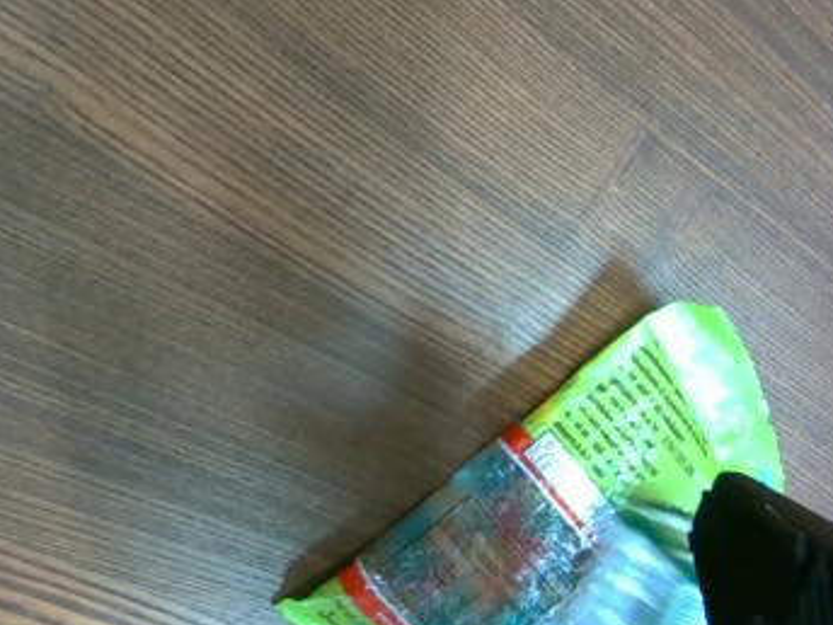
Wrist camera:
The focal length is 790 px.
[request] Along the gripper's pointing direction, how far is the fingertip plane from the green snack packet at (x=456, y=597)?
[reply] Approx. 4.7 in
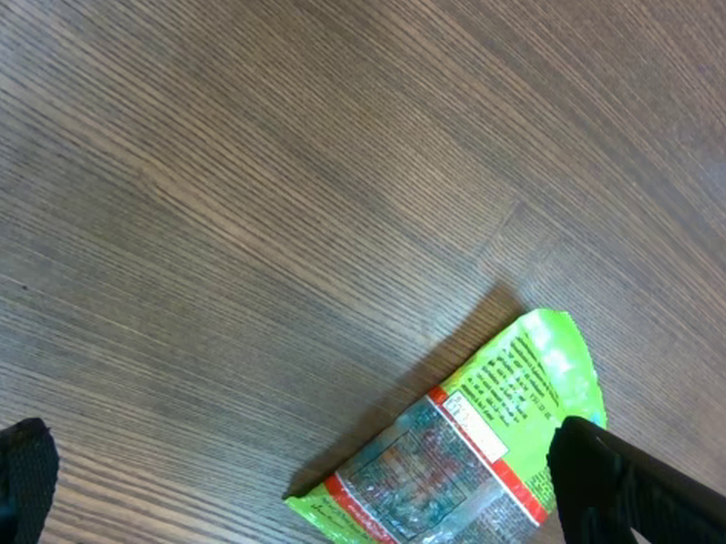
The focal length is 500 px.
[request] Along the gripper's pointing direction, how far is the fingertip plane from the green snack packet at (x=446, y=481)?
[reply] Approx. 4.9 in
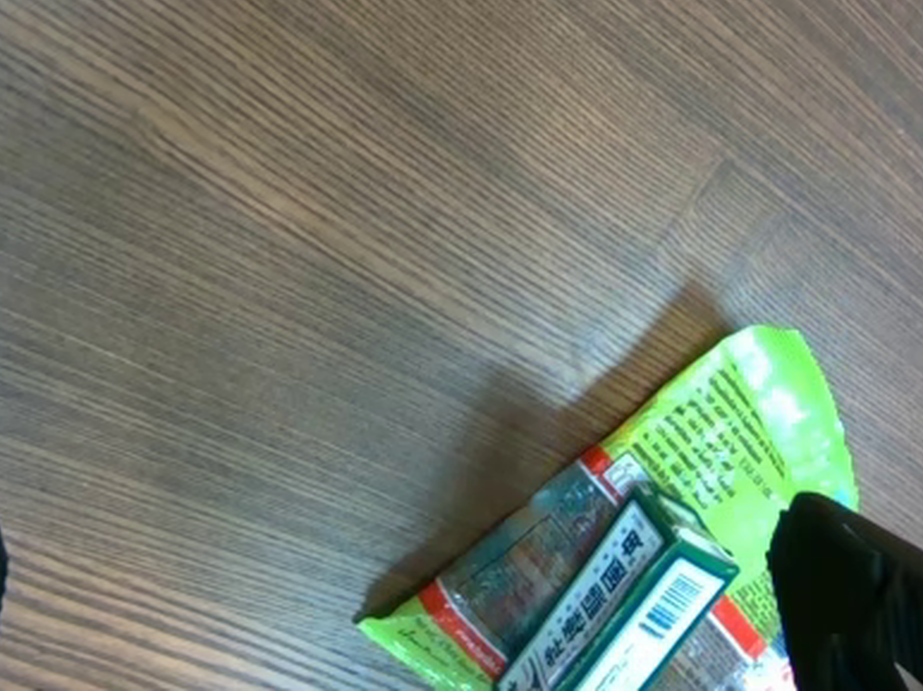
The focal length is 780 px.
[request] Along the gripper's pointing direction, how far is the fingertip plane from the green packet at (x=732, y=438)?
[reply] Approx. 5.7 in
